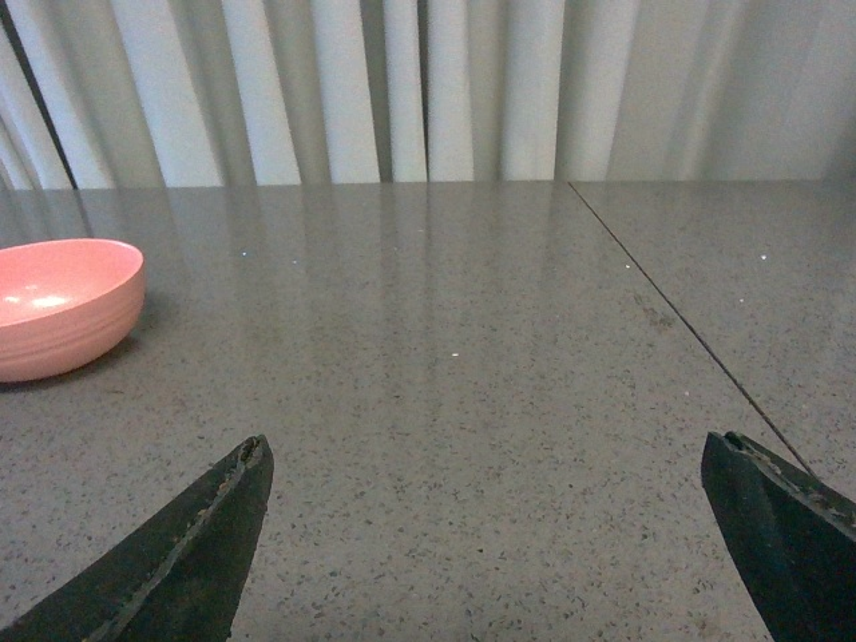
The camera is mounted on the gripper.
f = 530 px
From the hand's current position, the bowl located at (x=46, y=327) is to the left.
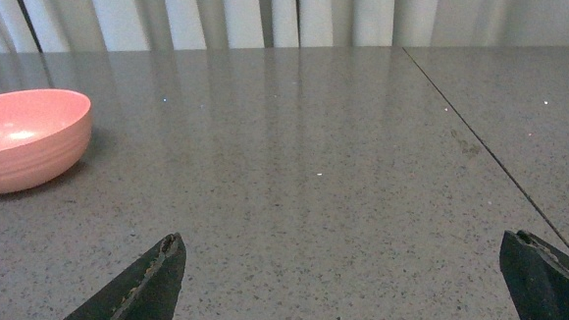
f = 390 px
From the hand's current position, the bowl located at (x=17, y=148) is to the left.
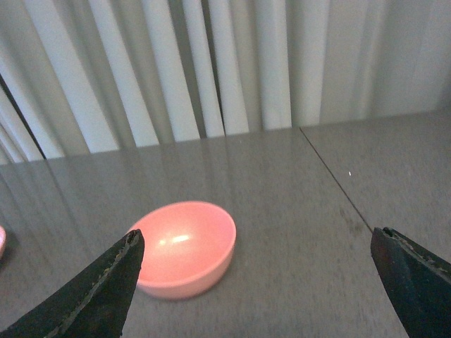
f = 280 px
From the hand's current position, the bowl located at (x=190, y=235) is to the left.
